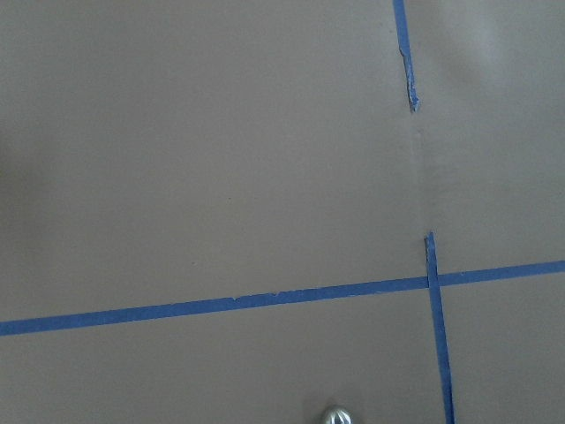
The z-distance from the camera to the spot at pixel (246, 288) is 32.3 centimeters.
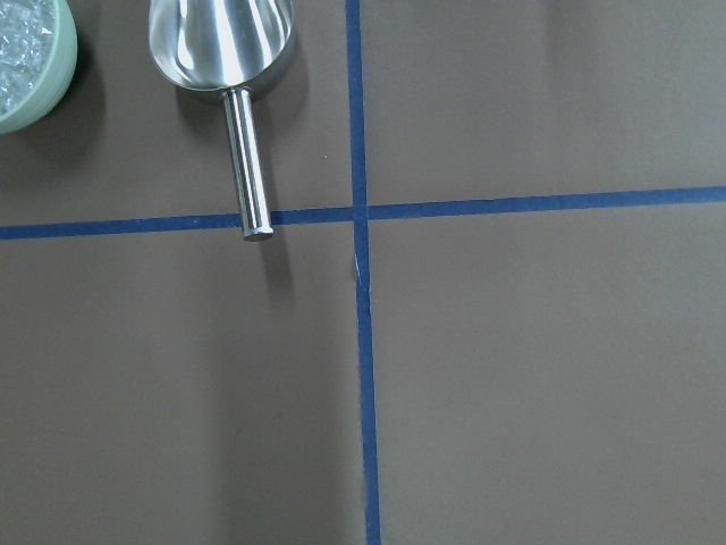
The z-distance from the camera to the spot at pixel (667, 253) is 35.1 centimeters.
